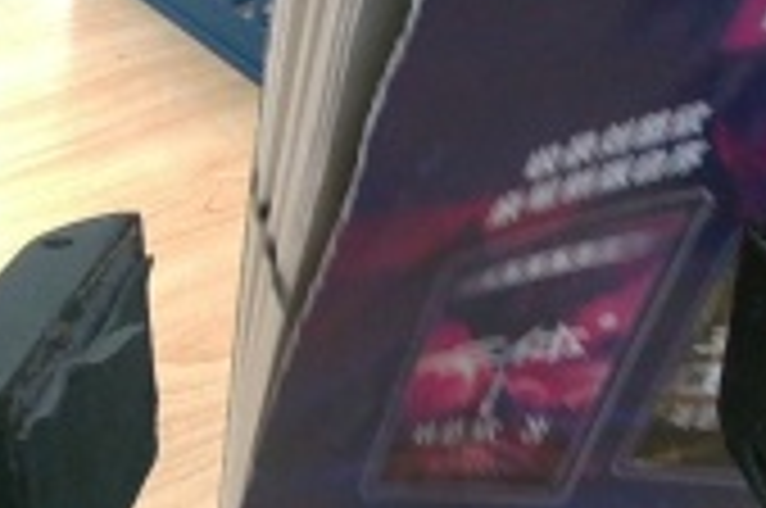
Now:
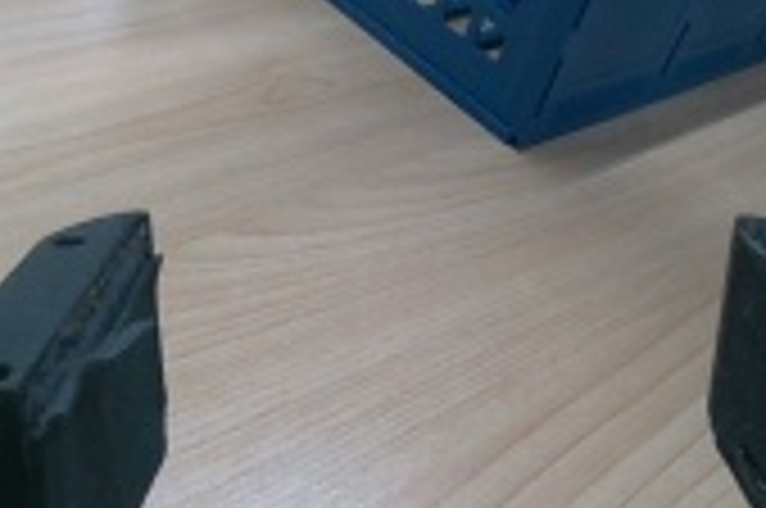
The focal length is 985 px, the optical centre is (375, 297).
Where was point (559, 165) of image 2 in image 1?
hidden
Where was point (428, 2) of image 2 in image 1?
hidden
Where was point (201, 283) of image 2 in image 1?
hidden
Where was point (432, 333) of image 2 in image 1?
hidden
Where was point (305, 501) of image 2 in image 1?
out of view
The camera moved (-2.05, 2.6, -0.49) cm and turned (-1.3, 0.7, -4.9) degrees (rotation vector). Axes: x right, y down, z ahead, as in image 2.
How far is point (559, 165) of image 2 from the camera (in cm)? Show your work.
In image 1: hidden, so can't triangulate
Depth ~ 36.2 cm
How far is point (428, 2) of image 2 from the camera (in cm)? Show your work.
In image 1: hidden, so can't triangulate
Depth ~ 37.5 cm
